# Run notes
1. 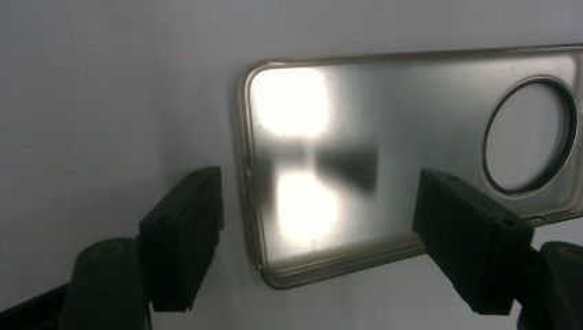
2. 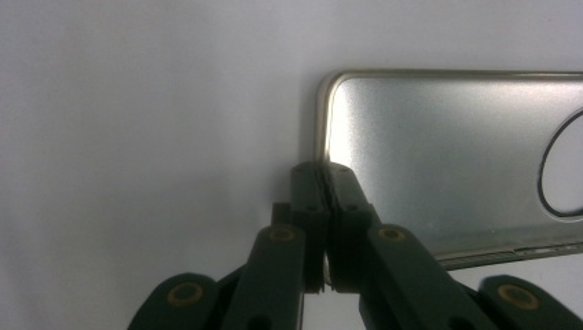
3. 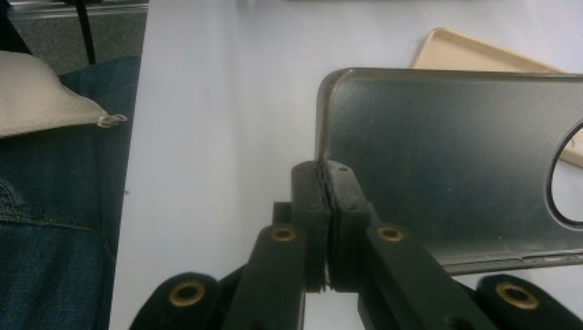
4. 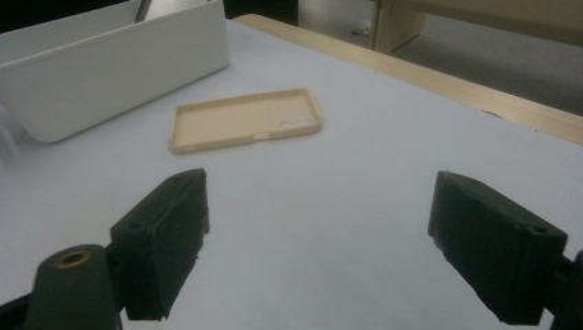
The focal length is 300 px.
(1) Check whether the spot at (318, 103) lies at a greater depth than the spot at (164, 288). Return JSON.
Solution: {"estimate": true}
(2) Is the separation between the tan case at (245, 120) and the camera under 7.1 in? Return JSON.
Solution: {"estimate": false}
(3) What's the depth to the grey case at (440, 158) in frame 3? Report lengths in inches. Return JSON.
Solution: {"estimate_in": 5.3}
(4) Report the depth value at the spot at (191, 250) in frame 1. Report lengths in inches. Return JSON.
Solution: {"estimate_in": 2.6}
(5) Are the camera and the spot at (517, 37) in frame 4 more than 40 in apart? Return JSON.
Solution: {"estimate": true}
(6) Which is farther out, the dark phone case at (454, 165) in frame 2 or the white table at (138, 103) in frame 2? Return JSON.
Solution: {"estimate": "dark phone case"}
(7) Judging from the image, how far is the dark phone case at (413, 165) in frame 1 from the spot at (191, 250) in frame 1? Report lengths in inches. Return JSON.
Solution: {"estimate_in": 3.8}
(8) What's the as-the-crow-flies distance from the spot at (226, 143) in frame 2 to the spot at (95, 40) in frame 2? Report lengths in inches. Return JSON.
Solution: {"estimate_in": 2.0}
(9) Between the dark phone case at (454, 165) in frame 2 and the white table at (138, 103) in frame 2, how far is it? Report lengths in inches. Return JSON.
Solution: {"estimate_in": 4.9}
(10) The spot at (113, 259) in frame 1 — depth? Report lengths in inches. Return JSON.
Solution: {"estimate_in": 2.2}
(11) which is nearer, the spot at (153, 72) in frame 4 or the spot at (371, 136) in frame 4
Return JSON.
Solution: {"estimate": "spot at (371, 136) in frame 4"}
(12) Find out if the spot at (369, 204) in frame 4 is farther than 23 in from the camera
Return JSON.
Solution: {"estimate": false}
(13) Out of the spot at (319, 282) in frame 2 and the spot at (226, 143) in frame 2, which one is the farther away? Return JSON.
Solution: {"estimate": "spot at (226, 143) in frame 2"}
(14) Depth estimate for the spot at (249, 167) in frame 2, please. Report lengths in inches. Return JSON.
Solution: {"estimate_in": 4.4}
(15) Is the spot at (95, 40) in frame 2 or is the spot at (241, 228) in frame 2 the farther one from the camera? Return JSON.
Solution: {"estimate": "spot at (241, 228) in frame 2"}
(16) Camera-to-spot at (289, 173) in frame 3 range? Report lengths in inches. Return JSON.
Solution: {"estimate_in": 8.4}
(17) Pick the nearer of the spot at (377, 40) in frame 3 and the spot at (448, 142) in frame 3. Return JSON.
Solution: {"estimate": "spot at (448, 142) in frame 3"}
